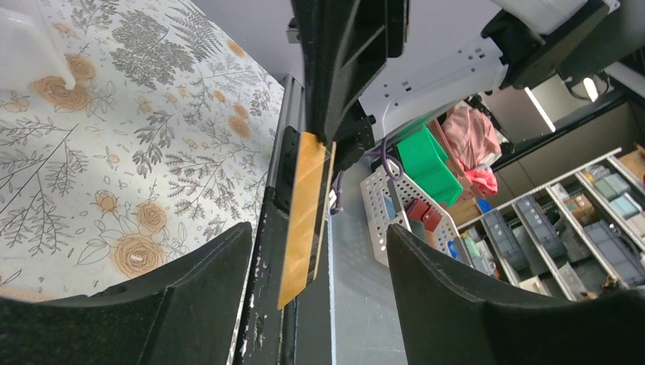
the gold credit card @ x=314, y=165 axial distance ahead of gripper (inches) = 1.3
